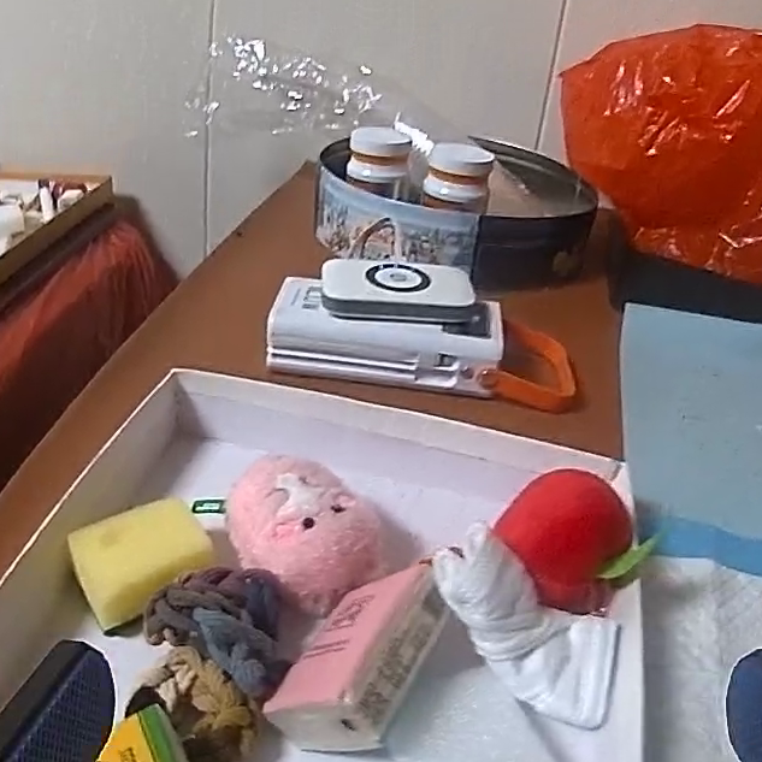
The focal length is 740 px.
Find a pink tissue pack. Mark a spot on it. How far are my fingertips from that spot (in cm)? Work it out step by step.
Where the fingertips would meet: at (418, 646), depth ~ 13.1 cm
Pink tissue pack: at (364, 673), depth ~ 24.7 cm
Forward = object depth - fingertip depth = 24.7 - 13.1 = 11.6 cm
Right of the fingertips ~ -1.9 cm
Down from the fingertips ~ 4.1 cm
Total distance = sqrt(forward**2 + right**2 + down**2) = sqrt(11.6**2 + (-1.9)**2 + 4.1**2) = 12.4 cm
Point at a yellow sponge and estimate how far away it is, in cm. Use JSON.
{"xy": [135, 559], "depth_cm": 29.5}
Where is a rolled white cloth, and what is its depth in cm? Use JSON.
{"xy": [526, 631], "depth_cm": 27.8}
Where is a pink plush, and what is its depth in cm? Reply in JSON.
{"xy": [315, 529], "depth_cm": 31.0}
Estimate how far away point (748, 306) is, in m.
0.567
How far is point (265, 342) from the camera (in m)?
0.492
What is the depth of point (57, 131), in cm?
82.3
